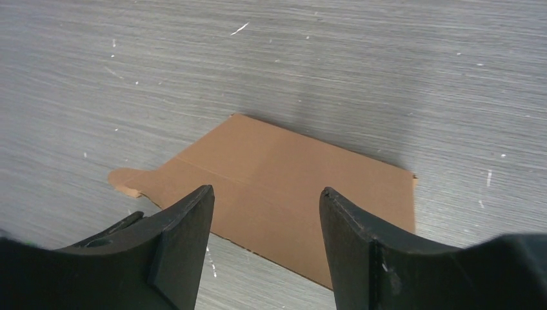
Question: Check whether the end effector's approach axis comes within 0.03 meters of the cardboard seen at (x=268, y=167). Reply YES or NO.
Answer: NO

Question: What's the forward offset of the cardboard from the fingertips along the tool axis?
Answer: around 0.073 meters

